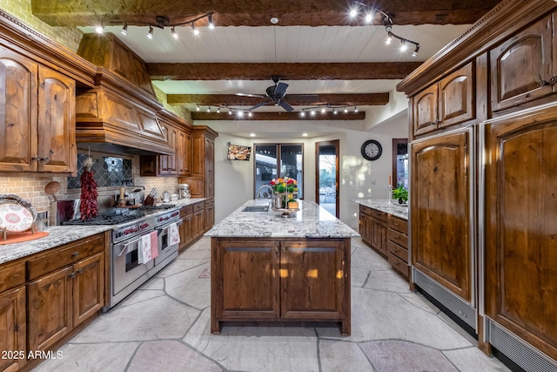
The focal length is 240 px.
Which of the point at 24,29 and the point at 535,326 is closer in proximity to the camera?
the point at 535,326

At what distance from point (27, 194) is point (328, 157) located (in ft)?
19.7

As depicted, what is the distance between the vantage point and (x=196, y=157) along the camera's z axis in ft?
17.8

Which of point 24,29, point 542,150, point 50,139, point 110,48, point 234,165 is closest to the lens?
point 542,150

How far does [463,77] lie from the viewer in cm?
201

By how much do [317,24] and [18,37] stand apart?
7.86 feet

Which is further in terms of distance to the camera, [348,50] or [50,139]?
[348,50]

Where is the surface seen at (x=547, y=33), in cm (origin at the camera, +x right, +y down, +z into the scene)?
(160, -90, 140)

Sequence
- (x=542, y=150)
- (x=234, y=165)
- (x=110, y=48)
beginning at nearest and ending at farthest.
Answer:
(x=542, y=150) → (x=110, y=48) → (x=234, y=165)

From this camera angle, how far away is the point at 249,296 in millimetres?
2029

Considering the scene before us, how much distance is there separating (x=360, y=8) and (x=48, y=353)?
3.74 meters

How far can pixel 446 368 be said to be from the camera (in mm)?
1689

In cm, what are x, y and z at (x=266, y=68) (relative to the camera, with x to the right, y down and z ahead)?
(-17, -169, 340)

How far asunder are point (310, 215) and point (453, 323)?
1.69 metres

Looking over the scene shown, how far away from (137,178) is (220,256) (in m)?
2.84

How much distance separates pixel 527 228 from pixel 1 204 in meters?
3.78

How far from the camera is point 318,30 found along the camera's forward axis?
267cm

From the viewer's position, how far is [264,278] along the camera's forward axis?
202cm

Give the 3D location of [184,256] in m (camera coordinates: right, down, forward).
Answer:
(-1.65, 1.24, 4.16)

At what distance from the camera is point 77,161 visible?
2572 millimetres

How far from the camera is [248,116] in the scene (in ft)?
19.0

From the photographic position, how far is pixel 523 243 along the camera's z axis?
1.54m

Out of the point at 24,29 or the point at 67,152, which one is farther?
the point at 67,152
